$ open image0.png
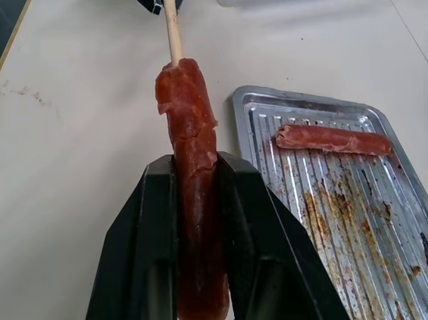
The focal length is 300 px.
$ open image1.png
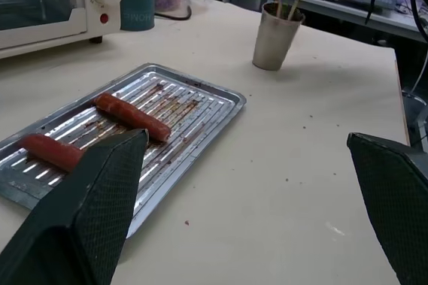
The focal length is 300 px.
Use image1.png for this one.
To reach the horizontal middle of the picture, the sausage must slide right.
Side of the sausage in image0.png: right.
